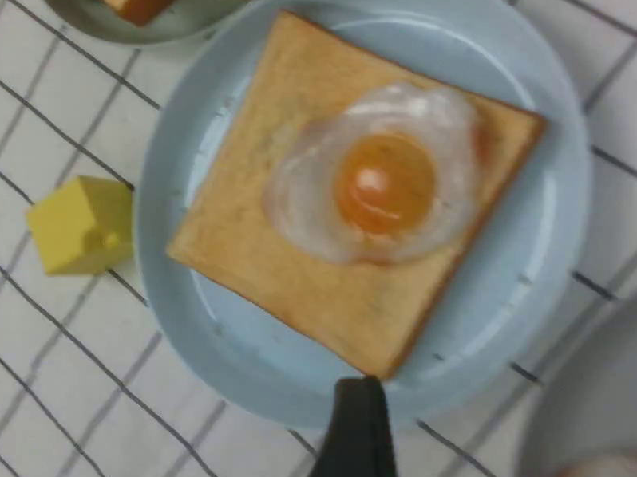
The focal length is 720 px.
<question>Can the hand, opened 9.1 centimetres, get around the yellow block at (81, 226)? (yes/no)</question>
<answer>yes</answer>
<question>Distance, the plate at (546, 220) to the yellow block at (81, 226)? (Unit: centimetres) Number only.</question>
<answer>20.2</answer>
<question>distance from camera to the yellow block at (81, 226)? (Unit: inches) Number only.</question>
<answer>13.2</answer>
